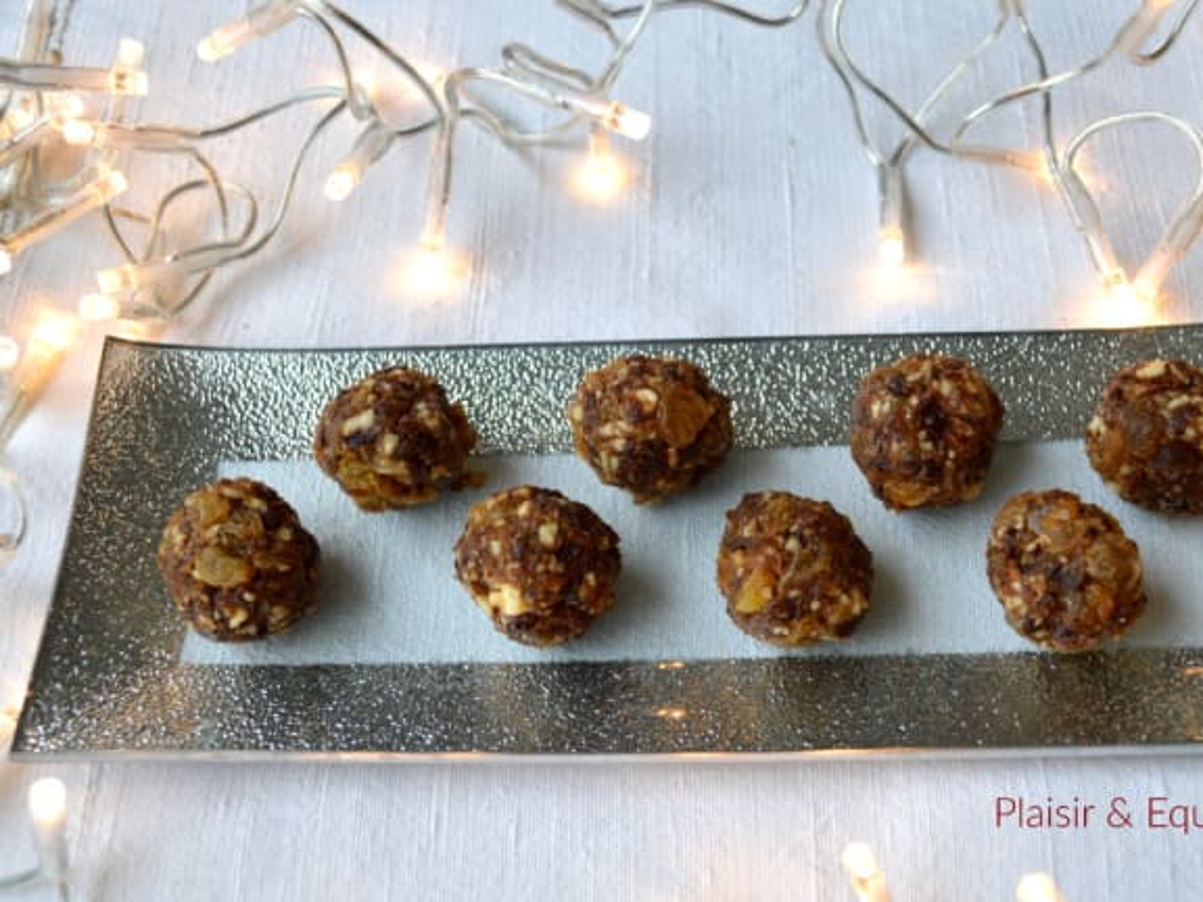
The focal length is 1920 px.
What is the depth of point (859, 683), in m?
0.366
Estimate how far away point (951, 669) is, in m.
0.366
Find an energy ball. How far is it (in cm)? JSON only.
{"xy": [1172, 437], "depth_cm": 36.3}
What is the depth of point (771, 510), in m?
0.362
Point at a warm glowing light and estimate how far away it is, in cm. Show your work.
Pixel: (610, 115)
Edges: (556, 97), (648, 130)
Size in pixels = √((648 - 556)² + (130 - 97)²) = 98 px
Actual size ≈ 2.1 cm
Depth = focal length × actual size / size in pixels = 1920 × 2.1 / 98 = 41.1 cm
